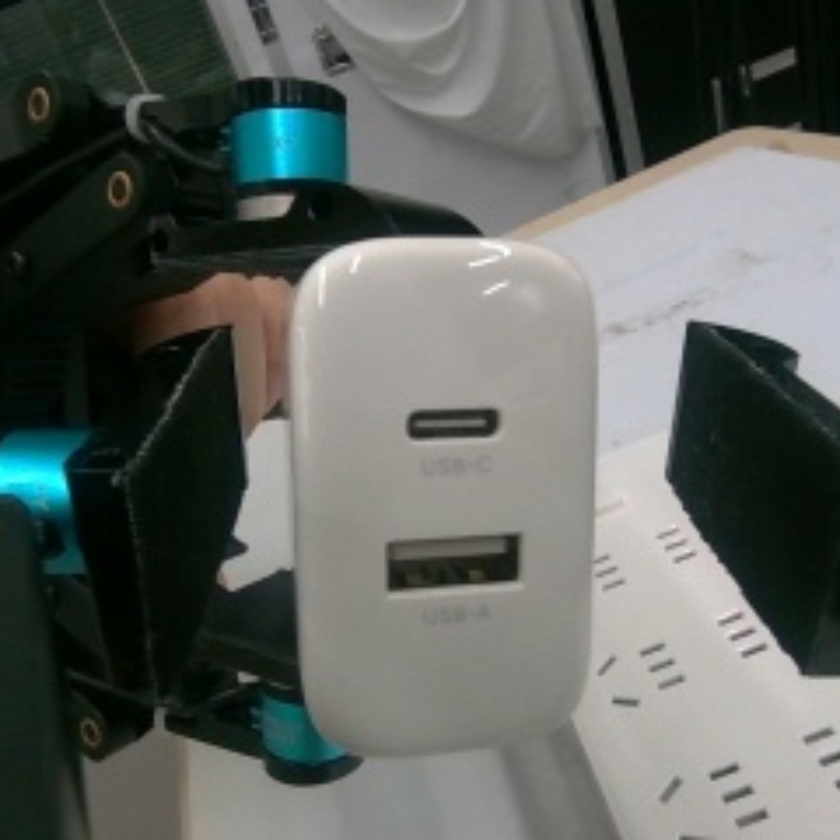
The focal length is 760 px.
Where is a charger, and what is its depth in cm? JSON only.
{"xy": [442, 323], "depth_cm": 6.4}
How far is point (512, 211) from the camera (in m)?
1.932
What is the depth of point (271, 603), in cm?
11.2
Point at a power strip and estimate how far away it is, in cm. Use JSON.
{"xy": [736, 747], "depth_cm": 19.3}
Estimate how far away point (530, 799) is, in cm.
23.2
